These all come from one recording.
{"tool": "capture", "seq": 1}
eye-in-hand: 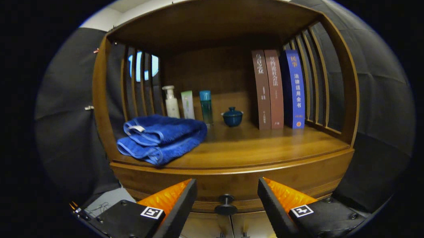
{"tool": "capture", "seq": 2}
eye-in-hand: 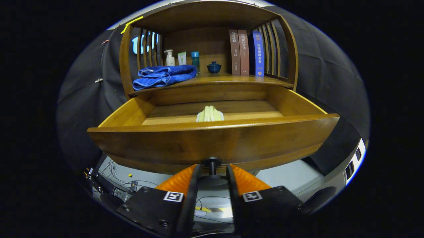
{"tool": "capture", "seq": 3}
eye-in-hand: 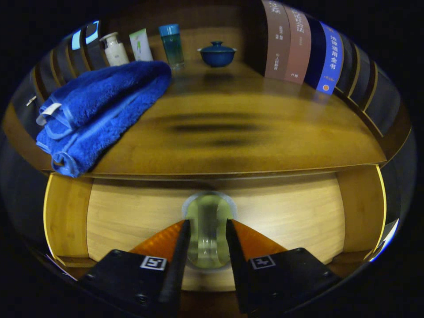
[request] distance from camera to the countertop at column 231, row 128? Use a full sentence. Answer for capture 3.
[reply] From where the picture was taken, the countertop at column 231, row 128 is about 11.8 cm away.
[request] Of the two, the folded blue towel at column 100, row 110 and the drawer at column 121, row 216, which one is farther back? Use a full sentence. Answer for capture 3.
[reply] Checking the folded blue towel at column 100, row 110 against the drawer at column 121, row 216, the farther from the camera turns out to be the drawer.
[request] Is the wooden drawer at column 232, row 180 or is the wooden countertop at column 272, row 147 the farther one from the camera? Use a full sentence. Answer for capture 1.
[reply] Between the wooden drawer at column 232, row 180 and the wooden countertop at column 272, row 147, the greater distance from the camera belongs to the wooden countertop.
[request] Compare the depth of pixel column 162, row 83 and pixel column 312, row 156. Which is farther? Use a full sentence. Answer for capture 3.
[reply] Of the pair pixel column 162, row 83 and pixel column 312, row 156, the one farther out is pixel column 162, row 83.
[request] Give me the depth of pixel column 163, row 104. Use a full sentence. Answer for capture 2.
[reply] Pixel column 163, row 104 has a depth from the camera of 40.0 cm.
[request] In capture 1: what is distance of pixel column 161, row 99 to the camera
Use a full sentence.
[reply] From the lens, pixel column 161, row 99 is about 51.0 cm away.
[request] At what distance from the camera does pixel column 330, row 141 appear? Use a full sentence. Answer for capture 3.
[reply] The depth of pixel column 330, row 141 is 10.7 cm.
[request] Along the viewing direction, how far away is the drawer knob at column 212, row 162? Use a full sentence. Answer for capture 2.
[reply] Seen from the camera, the drawer knob at column 212, row 162 lies at a depth of 13.4 cm.
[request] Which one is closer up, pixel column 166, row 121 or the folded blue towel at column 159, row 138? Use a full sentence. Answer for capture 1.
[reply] Of pixel column 166, row 121 and the folded blue towel at column 159, row 138, the camera is closer to the folded blue towel at column 159, row 138.
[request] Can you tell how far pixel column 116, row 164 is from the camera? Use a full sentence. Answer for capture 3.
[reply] Seen from the camera, pixel column 116, row 164 lies at a depth of 10.1 cm.
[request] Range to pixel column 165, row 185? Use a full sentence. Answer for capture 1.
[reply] The distance between the lens and pixel column 165, row 185 is 19.6 cm.
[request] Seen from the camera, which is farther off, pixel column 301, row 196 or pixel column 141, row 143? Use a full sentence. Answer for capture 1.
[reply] Measured from the camera, the farther of pixel column 301, row 196 and pixel column 141, row 143 is pixel column 141, row 143.
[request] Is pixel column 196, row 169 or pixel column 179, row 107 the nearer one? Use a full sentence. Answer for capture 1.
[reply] Pixel column 196, row 169 and pixel column 179, row 107 differ in depth, and the closer of them is pixel column 196, row 169.
